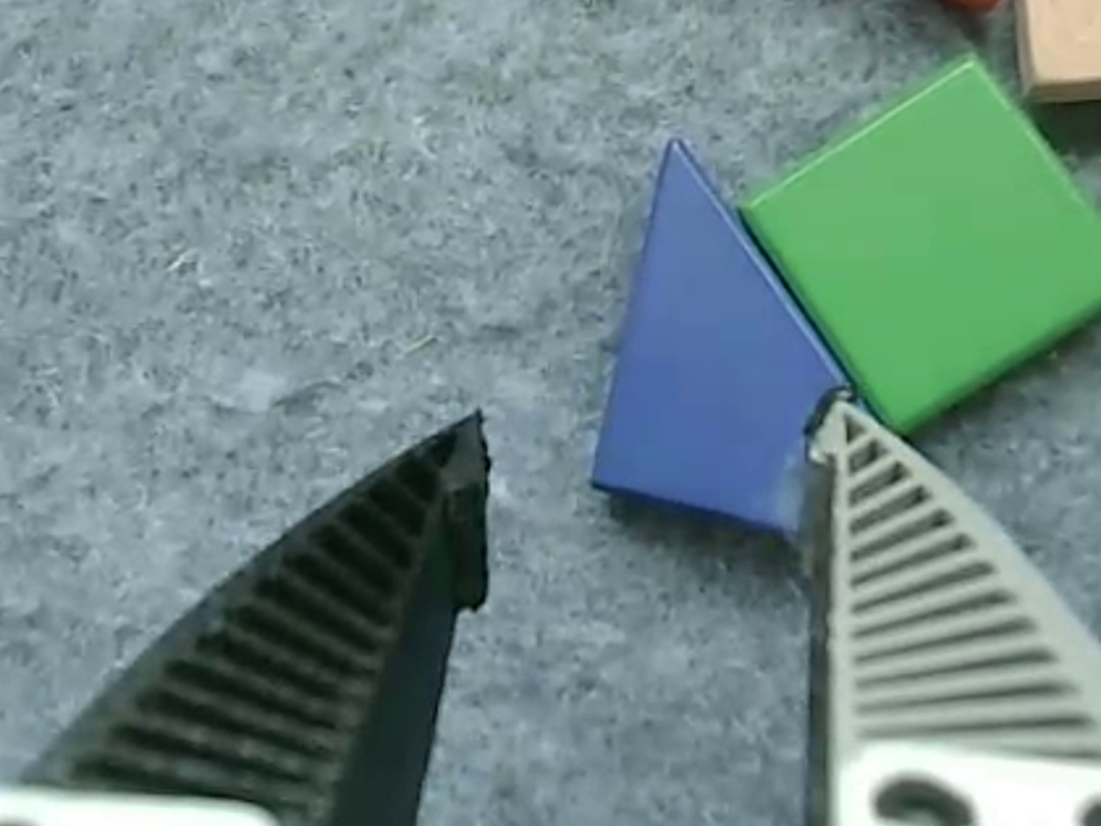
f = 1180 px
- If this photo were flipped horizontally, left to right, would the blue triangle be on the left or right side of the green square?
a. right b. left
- a. right
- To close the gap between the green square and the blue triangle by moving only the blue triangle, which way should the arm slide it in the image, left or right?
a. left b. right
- b. right
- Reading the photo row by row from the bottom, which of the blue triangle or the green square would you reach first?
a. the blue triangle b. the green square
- a. the blue triangle
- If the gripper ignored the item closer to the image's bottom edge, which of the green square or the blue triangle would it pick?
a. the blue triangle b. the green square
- b. the green square
